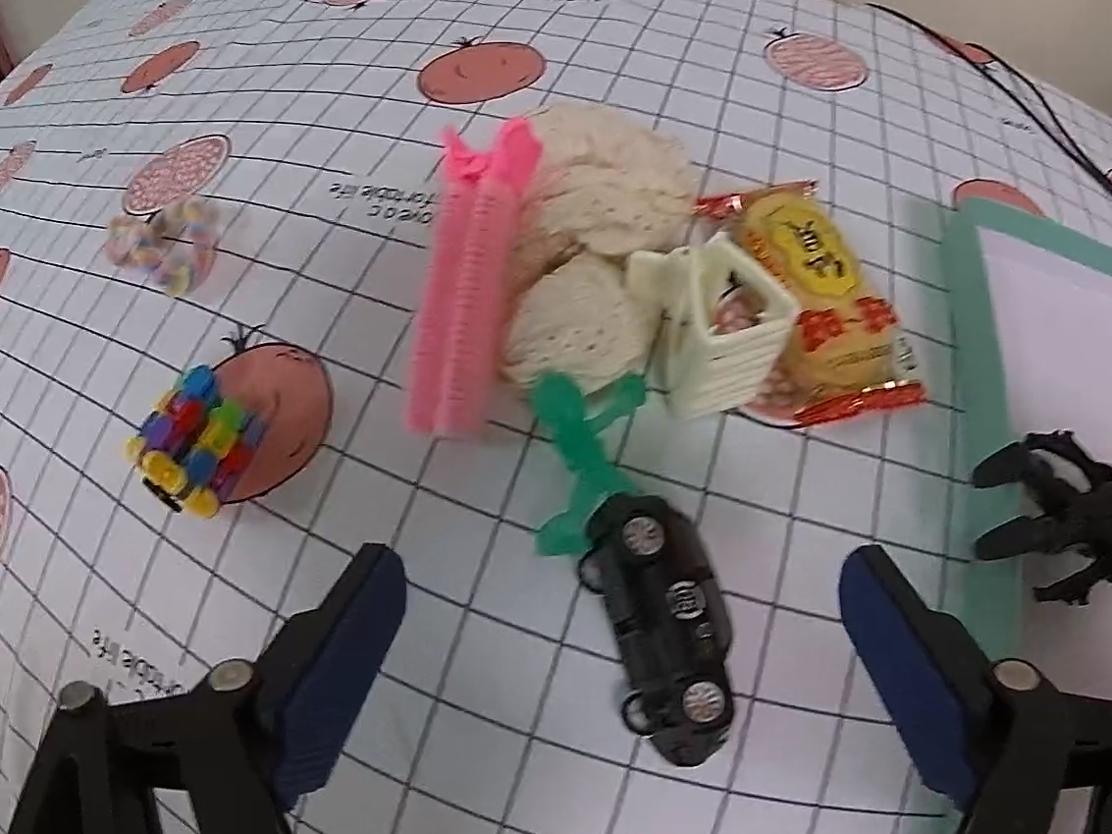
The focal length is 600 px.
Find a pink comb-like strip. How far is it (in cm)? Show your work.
Pixel: (470, 284)
Edge pixels: (428, 268), (512, 281)
Apparent size = sqrt((512 - 428)^2 + (281 - 268)^2) = 85 px
Actual size ≈ 2.6 cm
Depth = focal length * actual size / apparent size = 600 * 2.6 / 85 = 18.4 cm
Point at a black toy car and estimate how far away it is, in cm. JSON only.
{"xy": [668, 633], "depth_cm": 13.6}
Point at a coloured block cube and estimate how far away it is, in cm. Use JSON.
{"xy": [197, 441], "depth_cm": 15.4}
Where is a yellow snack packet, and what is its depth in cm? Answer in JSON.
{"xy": [833, 313], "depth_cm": 18.9}
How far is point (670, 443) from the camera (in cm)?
19.4
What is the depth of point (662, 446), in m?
0.193
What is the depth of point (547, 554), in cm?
17.2
